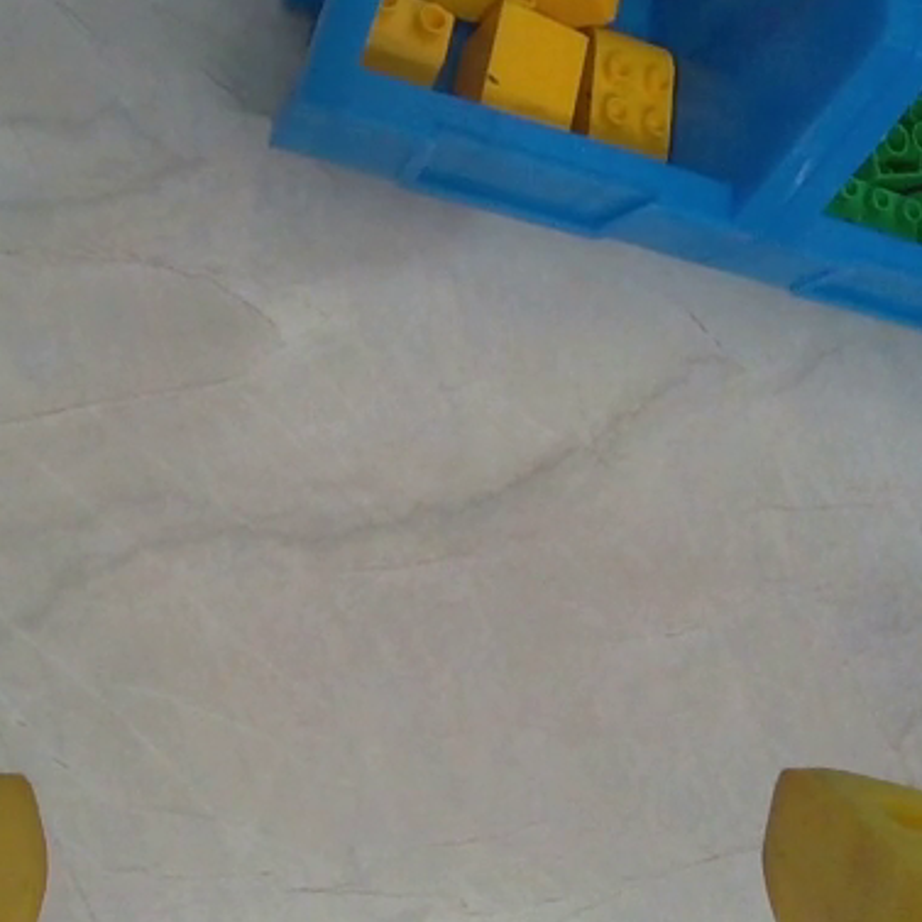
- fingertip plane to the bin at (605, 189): 23 centimeters
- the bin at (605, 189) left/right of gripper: Right
